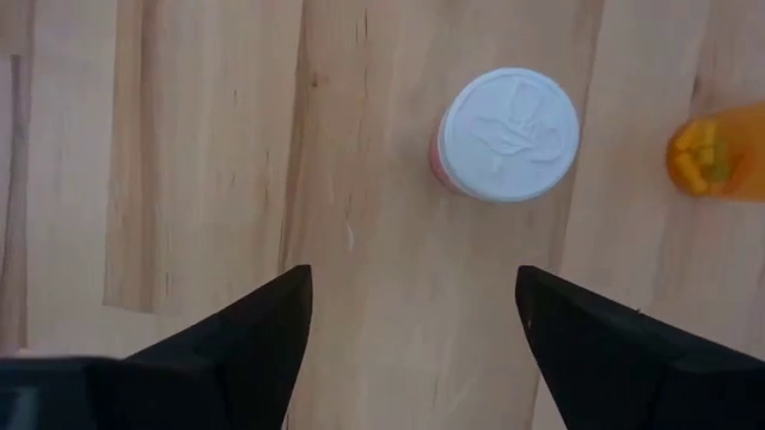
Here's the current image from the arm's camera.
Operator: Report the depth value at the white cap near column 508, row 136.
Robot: 0.115 meters.
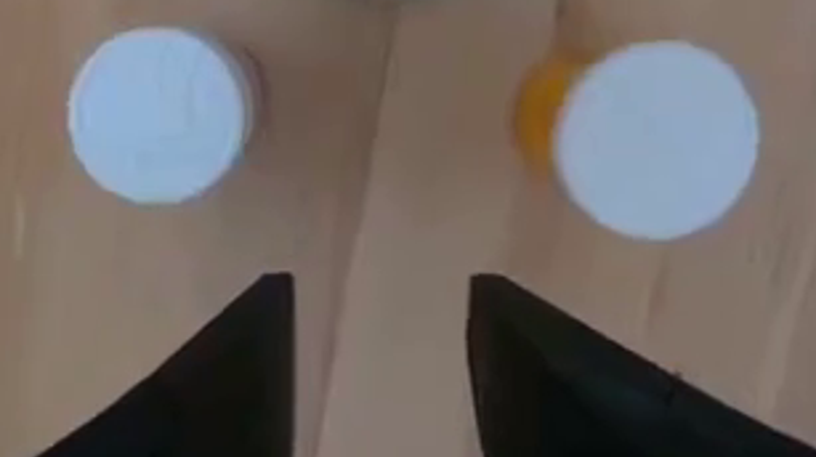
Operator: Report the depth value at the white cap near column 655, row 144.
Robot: 0.204 meters.
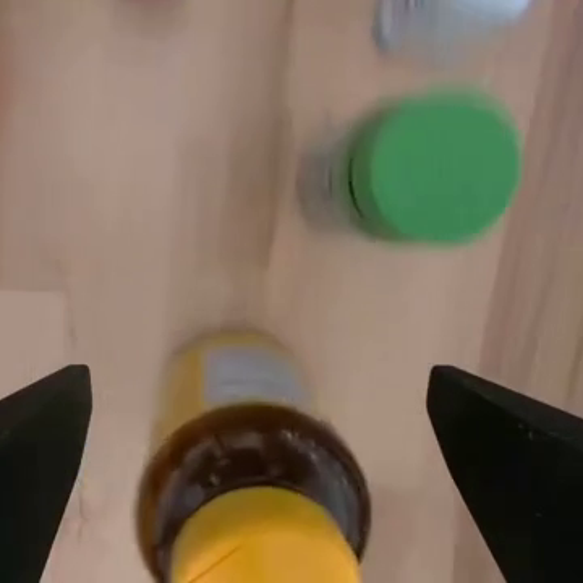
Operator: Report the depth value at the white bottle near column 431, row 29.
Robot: 0.228 meters.
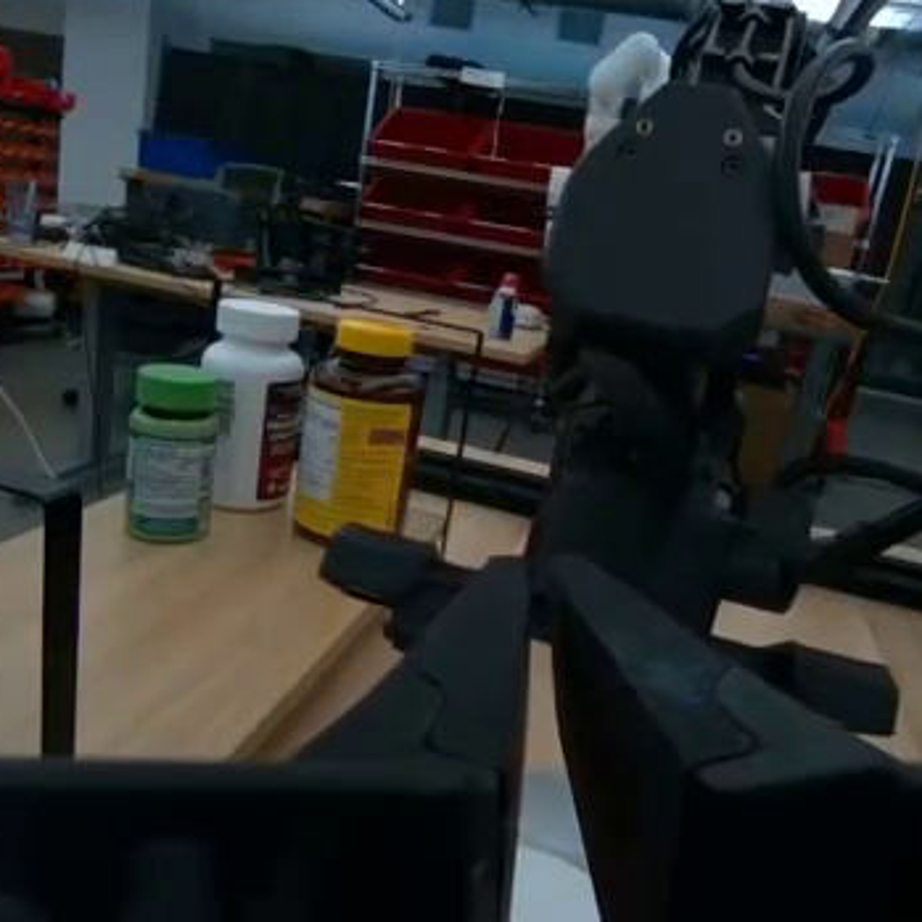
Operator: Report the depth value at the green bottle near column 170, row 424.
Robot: 0.469 meters.
